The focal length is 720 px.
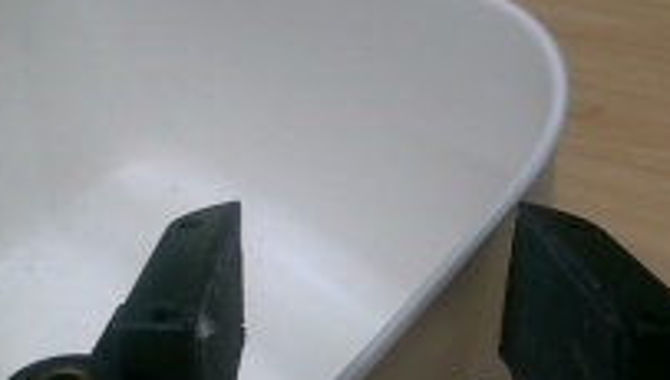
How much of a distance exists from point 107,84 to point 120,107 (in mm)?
11

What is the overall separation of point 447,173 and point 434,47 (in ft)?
0.119

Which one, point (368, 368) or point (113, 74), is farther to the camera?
point (113, 74)

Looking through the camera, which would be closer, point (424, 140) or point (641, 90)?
point (424, 140)

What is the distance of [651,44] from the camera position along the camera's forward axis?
336mm

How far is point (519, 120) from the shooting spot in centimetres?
16.7

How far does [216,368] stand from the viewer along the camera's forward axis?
0.077m

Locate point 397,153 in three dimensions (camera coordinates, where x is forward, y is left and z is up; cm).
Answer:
(21.0, -1.8, 1.0)

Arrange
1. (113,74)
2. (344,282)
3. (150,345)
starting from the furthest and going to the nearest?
(113,74) → (344,282) → (150,345)

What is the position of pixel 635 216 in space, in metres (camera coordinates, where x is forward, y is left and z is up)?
(0.274, -0.113, -0.010)

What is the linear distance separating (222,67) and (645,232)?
0.541 ft

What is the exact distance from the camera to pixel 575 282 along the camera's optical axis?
0.079m

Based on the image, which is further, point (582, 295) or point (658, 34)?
point (658, 34)

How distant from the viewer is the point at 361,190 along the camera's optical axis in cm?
23.0

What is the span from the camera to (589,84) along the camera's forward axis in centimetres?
32.7

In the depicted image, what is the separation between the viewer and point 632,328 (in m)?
0.068

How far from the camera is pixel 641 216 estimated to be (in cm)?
27.3

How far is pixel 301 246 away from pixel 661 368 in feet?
0.664

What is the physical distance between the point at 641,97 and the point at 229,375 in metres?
0.279

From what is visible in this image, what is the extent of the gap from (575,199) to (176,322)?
0.242 m

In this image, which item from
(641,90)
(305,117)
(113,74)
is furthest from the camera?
(641,90)

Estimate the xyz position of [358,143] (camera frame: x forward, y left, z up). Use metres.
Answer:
(0.221, -0.007, 0.014)

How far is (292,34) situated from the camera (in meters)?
0.215
